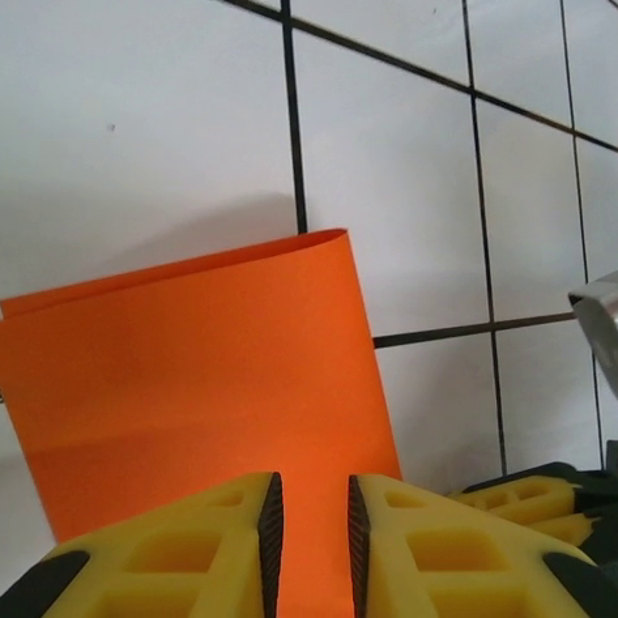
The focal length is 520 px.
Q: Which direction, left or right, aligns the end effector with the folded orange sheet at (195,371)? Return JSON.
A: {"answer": "left"}
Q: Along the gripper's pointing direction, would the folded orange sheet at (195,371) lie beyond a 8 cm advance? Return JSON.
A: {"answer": false}
